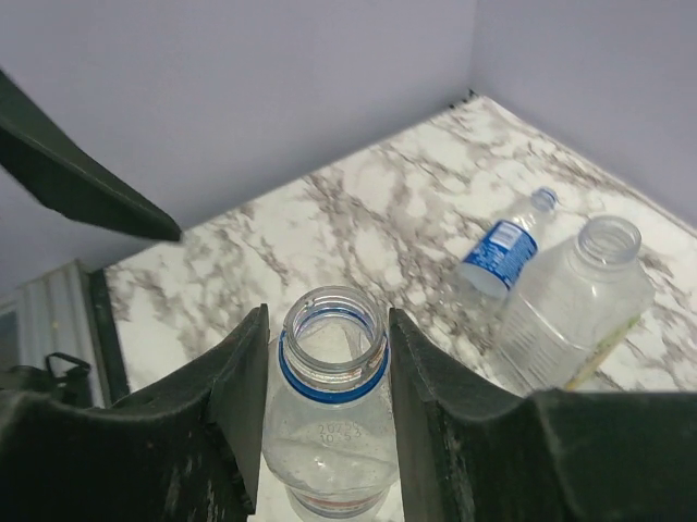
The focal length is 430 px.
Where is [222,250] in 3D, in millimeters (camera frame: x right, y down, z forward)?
(-189, -20, 624)

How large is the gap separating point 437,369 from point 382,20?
66.4cm

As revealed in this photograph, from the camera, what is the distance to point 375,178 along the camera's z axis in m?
0.675

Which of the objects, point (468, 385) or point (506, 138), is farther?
point (506, 138)

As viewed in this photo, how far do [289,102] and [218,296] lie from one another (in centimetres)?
30.6

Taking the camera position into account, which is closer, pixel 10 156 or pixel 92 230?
pixel 10 156

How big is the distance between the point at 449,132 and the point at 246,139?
0.336 m

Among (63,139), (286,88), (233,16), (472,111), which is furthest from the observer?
(472,111)

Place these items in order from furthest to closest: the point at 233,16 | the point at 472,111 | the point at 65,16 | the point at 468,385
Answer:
the point at 472,111 > the point at 233,16 > the point at 65,16 > the point at 468,385

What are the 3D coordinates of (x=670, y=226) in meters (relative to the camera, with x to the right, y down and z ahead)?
(0.419, -0.049, 0.554)

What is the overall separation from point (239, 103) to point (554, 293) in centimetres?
48.9

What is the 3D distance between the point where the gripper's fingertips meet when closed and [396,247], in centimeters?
44.7

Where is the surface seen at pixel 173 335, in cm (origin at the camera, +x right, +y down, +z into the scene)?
(-22.9, 9.2, 54.7)

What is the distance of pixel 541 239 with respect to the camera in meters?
0.565

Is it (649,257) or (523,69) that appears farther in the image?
(523,69)

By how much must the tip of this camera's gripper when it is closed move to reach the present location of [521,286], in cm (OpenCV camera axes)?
(14.6, -0.1, 20.2)

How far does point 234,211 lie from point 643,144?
1.938 feet

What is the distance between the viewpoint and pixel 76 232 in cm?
61.6

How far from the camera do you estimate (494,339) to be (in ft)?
1.611

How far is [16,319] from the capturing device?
59.3 cm

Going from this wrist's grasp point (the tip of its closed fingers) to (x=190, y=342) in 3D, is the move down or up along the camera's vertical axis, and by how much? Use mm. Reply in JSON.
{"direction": "down", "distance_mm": 79}

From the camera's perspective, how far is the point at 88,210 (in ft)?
0.528

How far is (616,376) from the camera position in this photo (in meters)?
0.448

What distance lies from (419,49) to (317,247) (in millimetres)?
377

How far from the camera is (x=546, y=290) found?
32.8cm

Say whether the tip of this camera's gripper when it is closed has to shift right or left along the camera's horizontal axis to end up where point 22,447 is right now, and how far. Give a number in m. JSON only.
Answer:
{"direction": "left", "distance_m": 0.019}

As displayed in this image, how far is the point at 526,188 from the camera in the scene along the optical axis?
2.049 feet
